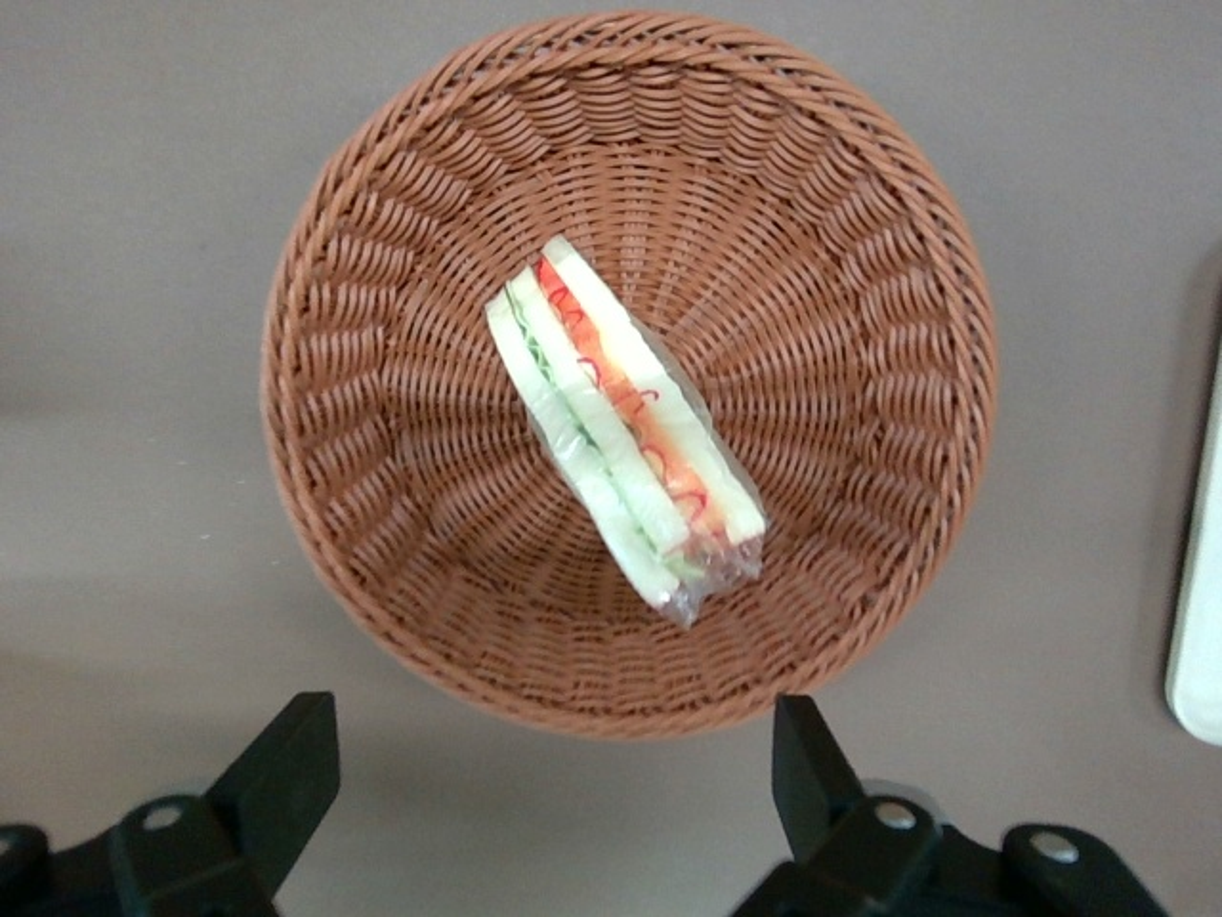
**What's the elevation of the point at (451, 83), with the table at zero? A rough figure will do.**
Its height is 5 cm.

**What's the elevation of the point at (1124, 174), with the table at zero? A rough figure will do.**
Its height is 0 cm.

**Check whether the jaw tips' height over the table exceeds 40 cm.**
no

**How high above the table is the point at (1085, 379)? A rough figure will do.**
Its height is 0 cm.

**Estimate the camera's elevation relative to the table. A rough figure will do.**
The camera is at 34 cm.

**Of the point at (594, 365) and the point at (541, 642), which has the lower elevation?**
It's the point at (541, 642).

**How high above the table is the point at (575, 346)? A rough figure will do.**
It's 7 cm up.

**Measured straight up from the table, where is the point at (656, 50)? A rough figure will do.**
It's 6 cm up.

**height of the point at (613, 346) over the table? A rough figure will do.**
Its height is 7 cm.

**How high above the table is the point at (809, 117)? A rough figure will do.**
It's 5 cm up.

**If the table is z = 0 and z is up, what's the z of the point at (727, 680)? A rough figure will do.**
Its height is 4 cm.

